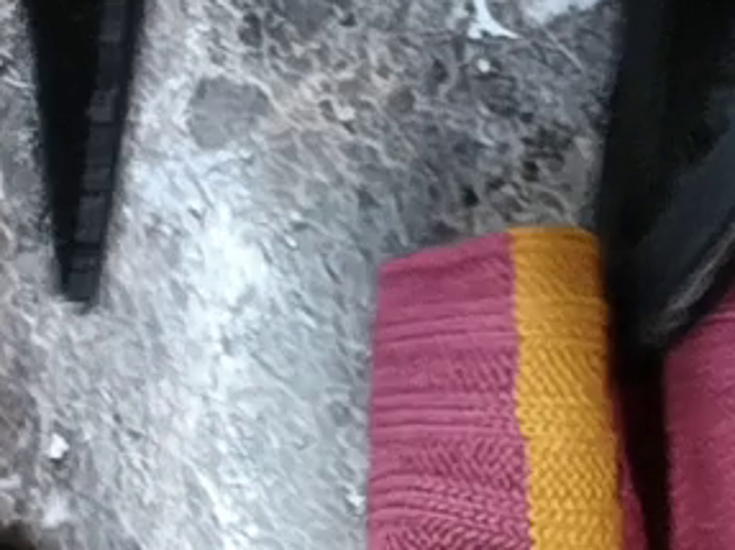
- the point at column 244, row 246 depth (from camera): 146mm
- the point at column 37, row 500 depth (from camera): 138mm
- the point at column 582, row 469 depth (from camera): 91mm
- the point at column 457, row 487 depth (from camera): 96mm
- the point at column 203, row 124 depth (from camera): 159mm
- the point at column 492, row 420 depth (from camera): 96mm
